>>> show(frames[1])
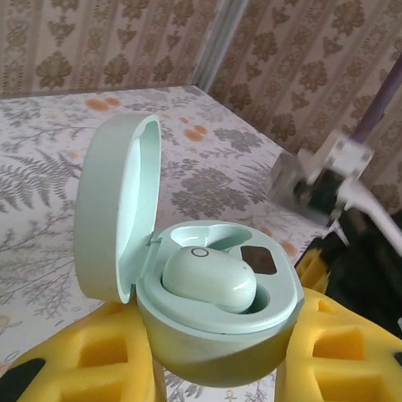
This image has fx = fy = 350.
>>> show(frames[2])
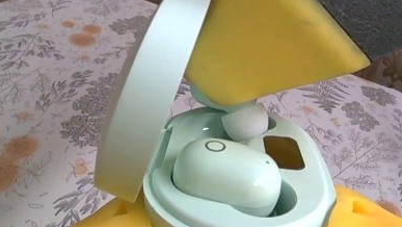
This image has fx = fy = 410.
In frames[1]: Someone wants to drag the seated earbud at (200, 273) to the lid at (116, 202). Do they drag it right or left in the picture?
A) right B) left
B) left
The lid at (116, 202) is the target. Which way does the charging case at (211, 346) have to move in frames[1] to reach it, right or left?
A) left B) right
A) left
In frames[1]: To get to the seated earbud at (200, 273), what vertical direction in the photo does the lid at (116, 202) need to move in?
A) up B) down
B) down
